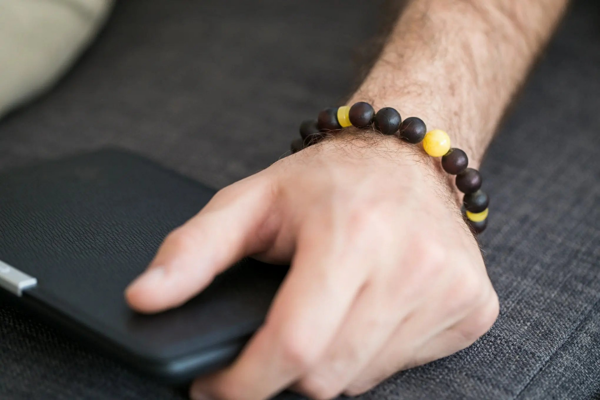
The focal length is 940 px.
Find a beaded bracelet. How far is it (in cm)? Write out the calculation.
Position in the image: (410, 135)
Edge pixels: (325, 109), (489, 199)
Apparent span = √((489 − 325)² + (199 − 109)²) = 187 px
Physical span ≈ 7.1 cm
Distance from the camera = focal length × physical span ÷ apparent span = 940 × 7.1 ÷ 187 = 35.7 cm
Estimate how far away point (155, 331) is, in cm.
27.3
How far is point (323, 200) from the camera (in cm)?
29.6
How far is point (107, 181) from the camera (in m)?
0.373
